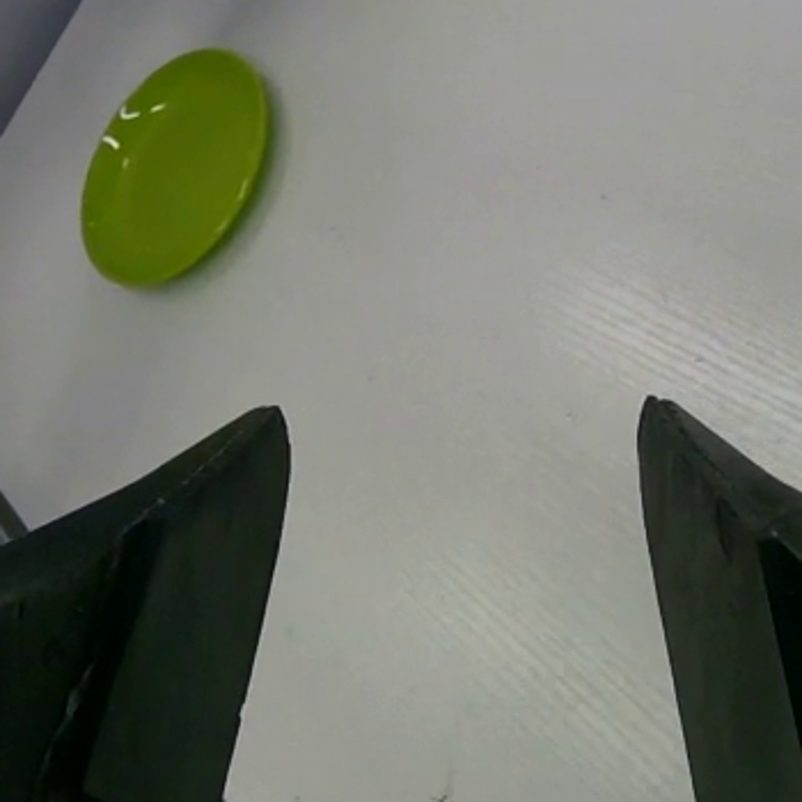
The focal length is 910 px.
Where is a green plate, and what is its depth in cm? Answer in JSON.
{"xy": [177, 163], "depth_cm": 53.6}
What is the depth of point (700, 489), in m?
0.108
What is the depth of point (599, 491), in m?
0.350
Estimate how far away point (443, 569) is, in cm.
37.4
